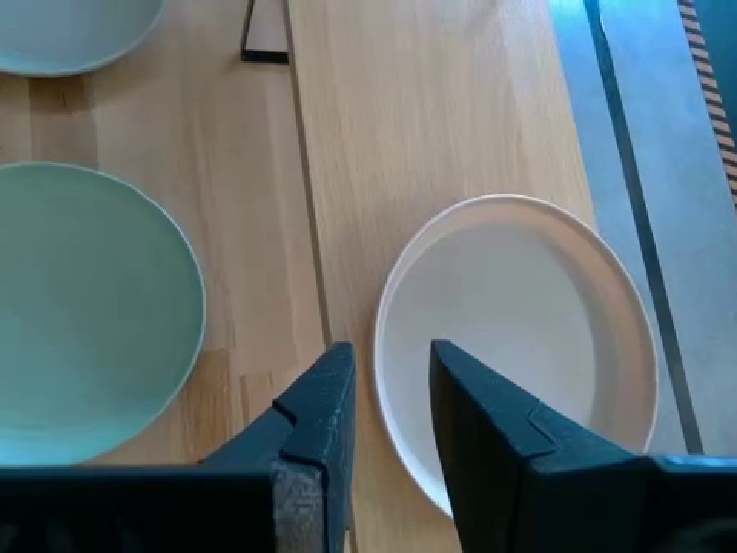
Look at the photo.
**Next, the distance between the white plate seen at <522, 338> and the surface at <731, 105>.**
246.8 centimetres.

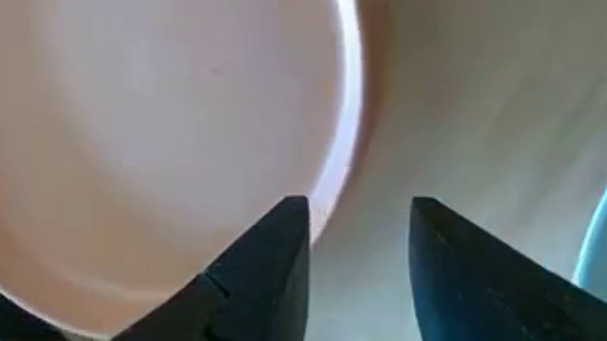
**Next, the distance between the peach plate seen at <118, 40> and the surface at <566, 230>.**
15.6 centimetres.

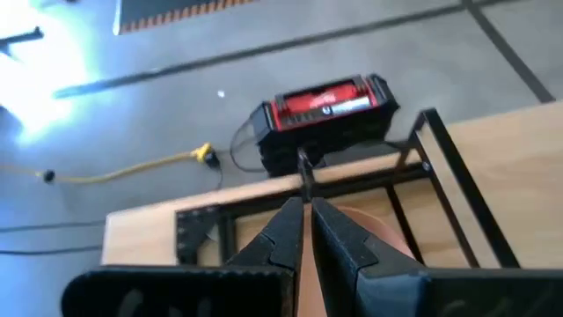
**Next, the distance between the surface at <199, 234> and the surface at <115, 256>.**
12.6 centimetres.

